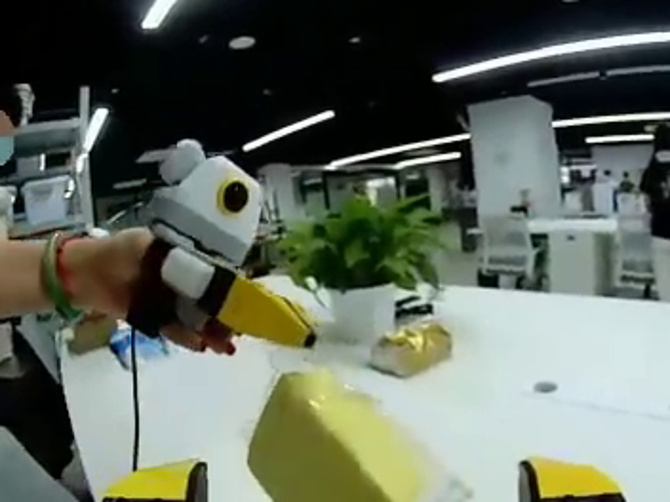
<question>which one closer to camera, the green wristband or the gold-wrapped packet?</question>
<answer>green wristband</answer>
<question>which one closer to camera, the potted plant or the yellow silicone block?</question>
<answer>yellow silicone block</answer>
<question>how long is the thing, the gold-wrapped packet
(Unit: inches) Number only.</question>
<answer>6.4</answer>
